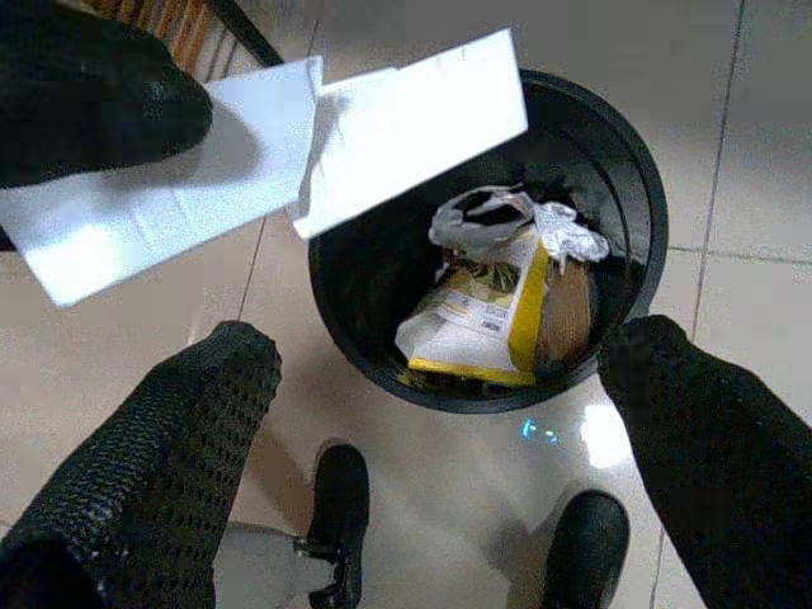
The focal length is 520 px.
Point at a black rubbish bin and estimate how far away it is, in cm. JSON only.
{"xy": [373, 265], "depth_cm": 48.1}
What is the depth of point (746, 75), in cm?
57.2
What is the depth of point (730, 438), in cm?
6.7
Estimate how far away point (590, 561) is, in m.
0.51
